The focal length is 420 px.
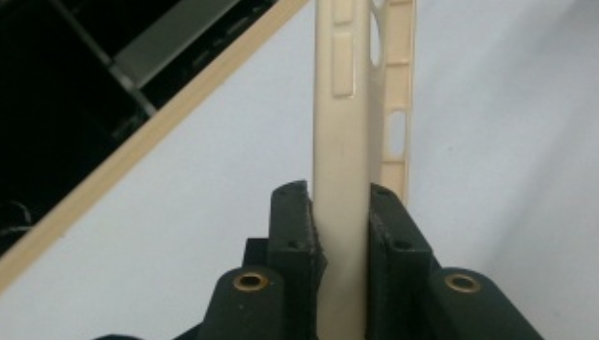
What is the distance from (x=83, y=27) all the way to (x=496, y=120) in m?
1.558

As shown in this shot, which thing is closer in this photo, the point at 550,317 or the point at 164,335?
the point at 550,317

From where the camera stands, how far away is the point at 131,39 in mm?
1606

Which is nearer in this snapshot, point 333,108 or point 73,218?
point 333,108

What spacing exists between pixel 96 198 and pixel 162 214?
0.101 metres

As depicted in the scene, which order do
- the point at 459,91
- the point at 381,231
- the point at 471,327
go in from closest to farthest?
the point at 471,327, the point at 381,231, the point at 459,91

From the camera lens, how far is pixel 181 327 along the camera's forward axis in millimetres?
242

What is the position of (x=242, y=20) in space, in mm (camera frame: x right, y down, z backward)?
(-255, -669, -1894)

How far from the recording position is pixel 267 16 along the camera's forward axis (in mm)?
490

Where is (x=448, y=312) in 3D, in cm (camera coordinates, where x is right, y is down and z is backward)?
(2.3, 2.2, -6.3)

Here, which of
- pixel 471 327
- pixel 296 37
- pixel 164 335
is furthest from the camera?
pixel 296 37

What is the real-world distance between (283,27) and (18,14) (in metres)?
0.760

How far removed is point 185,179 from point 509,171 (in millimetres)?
234

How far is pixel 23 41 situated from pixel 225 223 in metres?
1.112

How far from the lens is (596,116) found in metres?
0.220

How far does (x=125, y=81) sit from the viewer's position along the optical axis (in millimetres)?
1543

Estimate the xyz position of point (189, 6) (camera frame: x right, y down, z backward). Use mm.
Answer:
(-442, -650, -1685)

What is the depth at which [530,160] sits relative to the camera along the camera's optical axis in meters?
0.219

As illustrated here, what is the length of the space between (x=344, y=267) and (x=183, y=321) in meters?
0.191

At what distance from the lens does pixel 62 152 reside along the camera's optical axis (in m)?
1.201

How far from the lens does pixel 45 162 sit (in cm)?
117.6

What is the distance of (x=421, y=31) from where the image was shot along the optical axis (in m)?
0.333

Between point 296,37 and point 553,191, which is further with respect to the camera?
point 296,37
